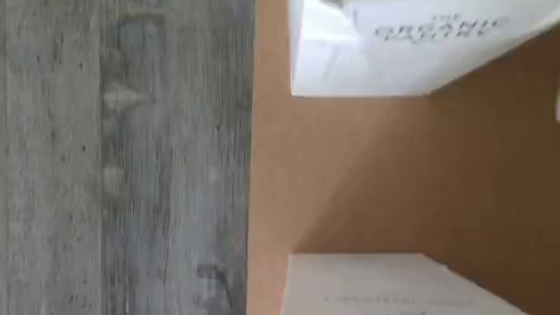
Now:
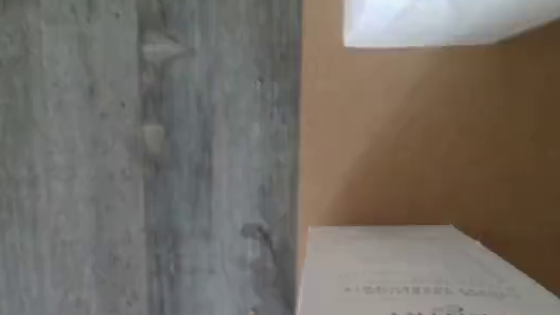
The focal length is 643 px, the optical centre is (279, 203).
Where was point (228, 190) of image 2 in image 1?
[184, 231]
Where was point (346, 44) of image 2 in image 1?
[294, 93]
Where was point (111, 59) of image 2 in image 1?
[74, 106]
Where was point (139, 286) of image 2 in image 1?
out of view
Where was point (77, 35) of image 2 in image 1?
[41, 83]
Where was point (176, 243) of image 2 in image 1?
[132, 283]
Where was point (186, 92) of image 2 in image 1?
[146, 138]
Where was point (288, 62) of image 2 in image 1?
[243, 111]
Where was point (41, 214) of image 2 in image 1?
out of view
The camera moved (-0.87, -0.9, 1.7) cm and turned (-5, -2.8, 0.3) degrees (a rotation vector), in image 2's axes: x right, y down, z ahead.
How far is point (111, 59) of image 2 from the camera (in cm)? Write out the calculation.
In image 1: (74, 106)
Lens distortion: small
Without the rotation = (74, 106) rotated by (5, 2.8, -0.3) degrees = (104, 51)
Disparity in y = 51 - 59 = -8 px, too small to triangulate
Depth ~ 36.7 cm
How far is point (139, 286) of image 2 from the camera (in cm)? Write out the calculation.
In image 1: out of view, so can't triangulate
Depth ~ 38.6 cm
